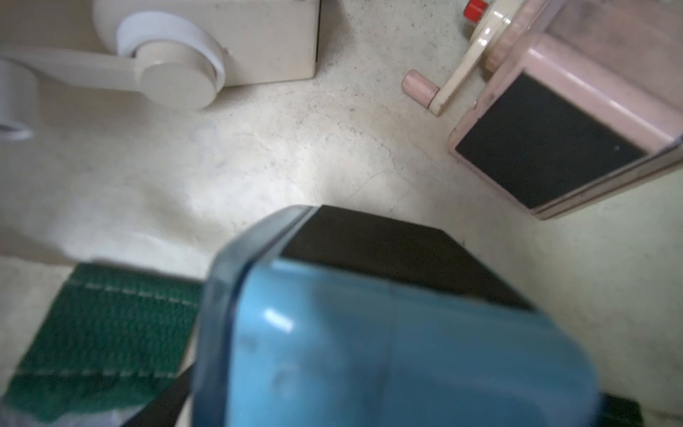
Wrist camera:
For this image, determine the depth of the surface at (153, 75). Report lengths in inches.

3.4 inches

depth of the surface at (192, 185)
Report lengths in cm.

10.4 centimeters

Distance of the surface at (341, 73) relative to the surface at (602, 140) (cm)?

10.6 centimeters

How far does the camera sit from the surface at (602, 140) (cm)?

7.7 centimeters

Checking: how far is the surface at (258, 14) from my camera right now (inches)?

3.5 inches

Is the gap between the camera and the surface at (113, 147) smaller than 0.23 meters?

yes

